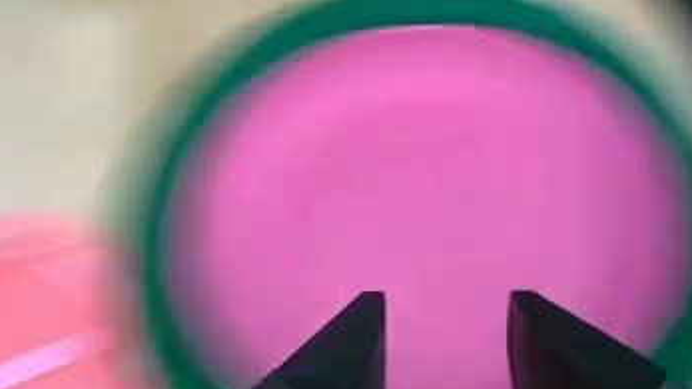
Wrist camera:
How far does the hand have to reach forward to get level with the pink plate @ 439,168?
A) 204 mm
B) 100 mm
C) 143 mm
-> A
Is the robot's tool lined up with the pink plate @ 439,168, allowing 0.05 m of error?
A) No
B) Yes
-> B
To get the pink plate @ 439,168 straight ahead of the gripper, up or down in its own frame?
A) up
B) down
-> B
